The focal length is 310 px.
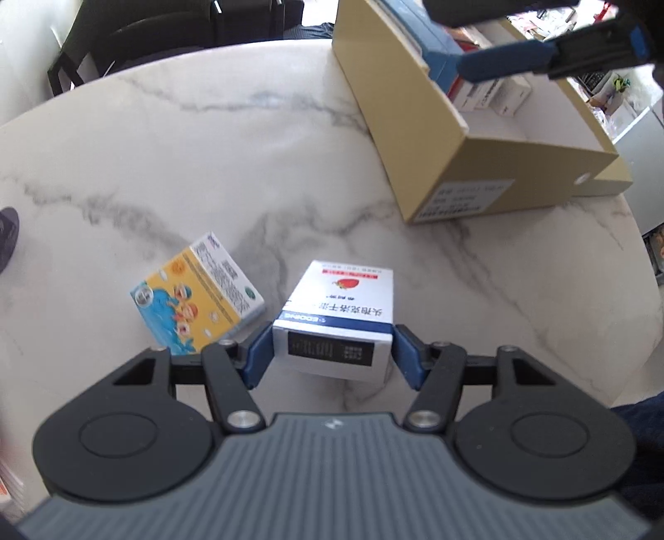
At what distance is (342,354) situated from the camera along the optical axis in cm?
13.3

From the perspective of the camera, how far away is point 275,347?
138 mm

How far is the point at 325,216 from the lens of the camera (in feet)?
0.869

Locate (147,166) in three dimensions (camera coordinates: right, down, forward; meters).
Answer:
(-0.183, -0.089, 0.255)

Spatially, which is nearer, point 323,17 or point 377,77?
point 377,77

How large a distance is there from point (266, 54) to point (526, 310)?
0.437 meters

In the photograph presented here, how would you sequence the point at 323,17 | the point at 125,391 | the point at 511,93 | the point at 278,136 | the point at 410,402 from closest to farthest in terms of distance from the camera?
1. the point at 125,391
2. the point at 410,402
3. the point at 278,136
4. the point at 511,93
5. the point at 323,17

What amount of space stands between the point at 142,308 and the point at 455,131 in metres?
0.241

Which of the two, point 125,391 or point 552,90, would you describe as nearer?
point 125,391

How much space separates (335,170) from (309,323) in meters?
0.184

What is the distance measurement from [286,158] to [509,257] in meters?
0.245

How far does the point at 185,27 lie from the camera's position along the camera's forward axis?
0.730 meters

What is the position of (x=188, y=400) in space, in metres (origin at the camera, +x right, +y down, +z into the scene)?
(-0.107, 0.106, 0.192)

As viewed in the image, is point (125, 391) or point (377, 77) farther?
point (377, 77)

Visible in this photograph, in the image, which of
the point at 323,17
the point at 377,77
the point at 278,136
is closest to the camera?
the point at 377,77

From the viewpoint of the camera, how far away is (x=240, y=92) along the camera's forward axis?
30.8 cm

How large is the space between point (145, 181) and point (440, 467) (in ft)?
1.008

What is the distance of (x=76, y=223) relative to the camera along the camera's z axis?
22.1 cm

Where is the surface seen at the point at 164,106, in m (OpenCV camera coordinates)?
(-0.195, -0.174, 0.286)

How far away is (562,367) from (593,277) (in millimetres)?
143

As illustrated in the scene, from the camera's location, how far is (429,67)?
23.4cm

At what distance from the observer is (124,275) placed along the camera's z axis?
0.708 ft

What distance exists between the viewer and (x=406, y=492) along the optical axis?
39mm
